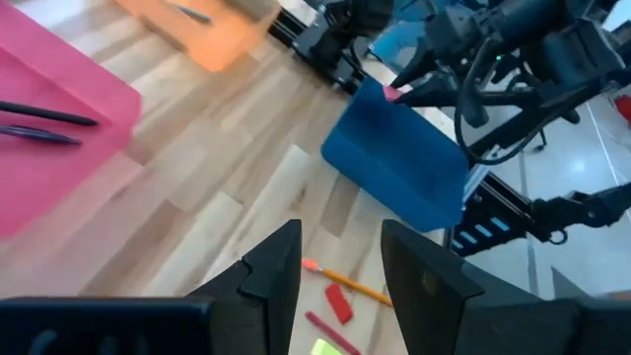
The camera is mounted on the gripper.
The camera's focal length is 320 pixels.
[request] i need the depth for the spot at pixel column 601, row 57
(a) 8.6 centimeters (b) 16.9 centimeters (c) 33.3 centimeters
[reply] (c)
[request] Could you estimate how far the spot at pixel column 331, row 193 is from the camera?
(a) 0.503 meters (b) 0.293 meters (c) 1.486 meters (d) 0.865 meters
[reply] (a)
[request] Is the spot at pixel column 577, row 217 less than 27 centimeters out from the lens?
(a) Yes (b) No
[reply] (b)
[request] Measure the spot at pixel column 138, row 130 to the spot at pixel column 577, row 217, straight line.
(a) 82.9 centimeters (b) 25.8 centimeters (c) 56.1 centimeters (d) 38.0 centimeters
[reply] (a)
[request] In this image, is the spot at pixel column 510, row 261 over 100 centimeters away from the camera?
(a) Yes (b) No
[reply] (a)
